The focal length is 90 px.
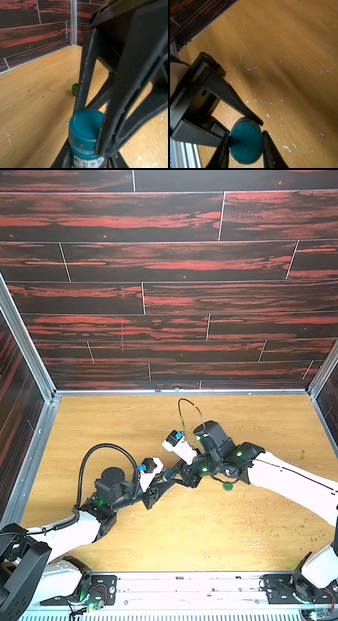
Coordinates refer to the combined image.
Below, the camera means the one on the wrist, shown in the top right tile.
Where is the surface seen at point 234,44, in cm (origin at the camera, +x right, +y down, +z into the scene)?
(-7.7, -14.2, 35.6)

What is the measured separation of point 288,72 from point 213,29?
14.78 inches

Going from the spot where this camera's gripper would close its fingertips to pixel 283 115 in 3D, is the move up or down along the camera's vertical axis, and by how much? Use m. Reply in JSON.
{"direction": "down", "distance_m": 0.025}

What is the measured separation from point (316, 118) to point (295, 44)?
0.195 m

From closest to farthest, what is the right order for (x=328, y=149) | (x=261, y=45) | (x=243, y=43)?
(x=328, y=149), (x=261, y=45), (x=243, y=43)

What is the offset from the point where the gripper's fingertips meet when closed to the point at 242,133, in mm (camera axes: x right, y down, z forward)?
(0, -9, -12)

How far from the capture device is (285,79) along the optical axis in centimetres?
27.3

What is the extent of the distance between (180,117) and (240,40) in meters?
0.327

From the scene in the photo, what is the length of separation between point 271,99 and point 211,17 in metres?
0.516

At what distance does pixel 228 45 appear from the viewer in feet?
1.194

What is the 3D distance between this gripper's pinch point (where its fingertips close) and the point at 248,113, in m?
0.022

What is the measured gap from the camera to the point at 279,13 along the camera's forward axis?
347 mm

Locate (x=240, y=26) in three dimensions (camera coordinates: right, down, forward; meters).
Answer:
(-0.057, -0.216, 0.376)

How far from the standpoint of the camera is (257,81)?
290mm

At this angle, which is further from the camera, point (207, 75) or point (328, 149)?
point (328, 149)

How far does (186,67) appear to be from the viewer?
9.6 cm

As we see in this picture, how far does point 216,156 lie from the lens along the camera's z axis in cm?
6.4

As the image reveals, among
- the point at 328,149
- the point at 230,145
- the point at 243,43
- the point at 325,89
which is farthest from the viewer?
the point at 243,43

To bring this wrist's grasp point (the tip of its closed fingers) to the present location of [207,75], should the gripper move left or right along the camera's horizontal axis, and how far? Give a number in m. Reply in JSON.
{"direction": "left", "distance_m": 0.039}

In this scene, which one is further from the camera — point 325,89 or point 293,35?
point 293,35

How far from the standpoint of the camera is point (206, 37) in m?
0.411

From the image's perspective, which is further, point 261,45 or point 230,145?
point 261,45

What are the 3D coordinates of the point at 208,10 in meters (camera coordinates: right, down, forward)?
(-0.237, -0.354, 0.457)

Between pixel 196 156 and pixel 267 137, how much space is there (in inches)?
12.14

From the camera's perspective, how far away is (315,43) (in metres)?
0.284

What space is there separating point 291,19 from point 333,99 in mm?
255

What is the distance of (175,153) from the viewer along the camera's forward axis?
0.285m
